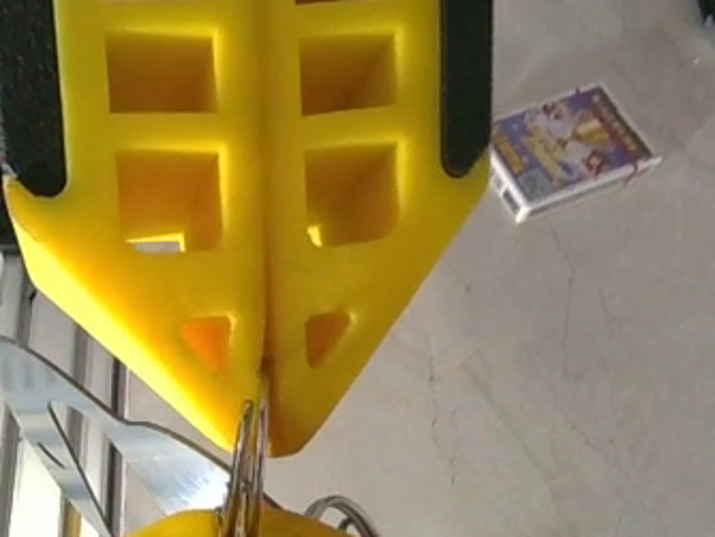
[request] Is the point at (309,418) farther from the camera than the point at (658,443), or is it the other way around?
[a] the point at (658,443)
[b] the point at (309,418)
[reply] a
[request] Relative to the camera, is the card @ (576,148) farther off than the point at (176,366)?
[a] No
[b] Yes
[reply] b
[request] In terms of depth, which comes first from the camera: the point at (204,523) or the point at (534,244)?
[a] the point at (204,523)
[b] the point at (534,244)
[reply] a
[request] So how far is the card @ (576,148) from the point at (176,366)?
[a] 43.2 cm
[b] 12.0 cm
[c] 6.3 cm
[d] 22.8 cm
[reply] a
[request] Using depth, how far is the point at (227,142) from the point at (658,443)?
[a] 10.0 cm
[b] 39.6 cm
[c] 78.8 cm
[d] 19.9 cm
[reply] b
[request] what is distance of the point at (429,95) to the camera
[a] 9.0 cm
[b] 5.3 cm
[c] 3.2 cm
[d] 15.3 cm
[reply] a
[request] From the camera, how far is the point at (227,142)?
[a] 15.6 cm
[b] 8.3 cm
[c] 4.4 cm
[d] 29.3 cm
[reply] b
